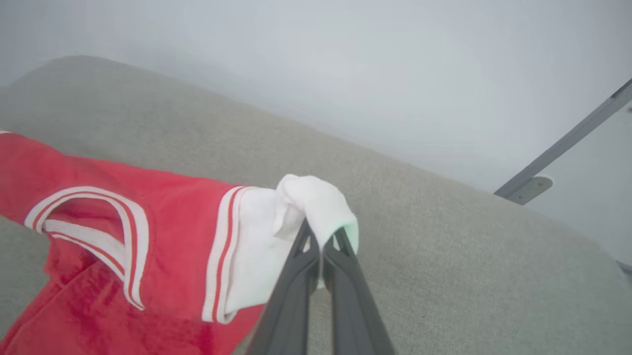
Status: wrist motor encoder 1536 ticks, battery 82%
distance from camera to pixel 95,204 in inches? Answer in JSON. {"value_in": 8.2}
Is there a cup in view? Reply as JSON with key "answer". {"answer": "no"}
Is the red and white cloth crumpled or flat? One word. Crumpled
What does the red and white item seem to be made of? It seems to be made of soft fabric.
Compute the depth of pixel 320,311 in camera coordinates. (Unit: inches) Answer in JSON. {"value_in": 9.2}
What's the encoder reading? 1536 ticks
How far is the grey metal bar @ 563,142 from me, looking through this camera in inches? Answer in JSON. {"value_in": 16.2}
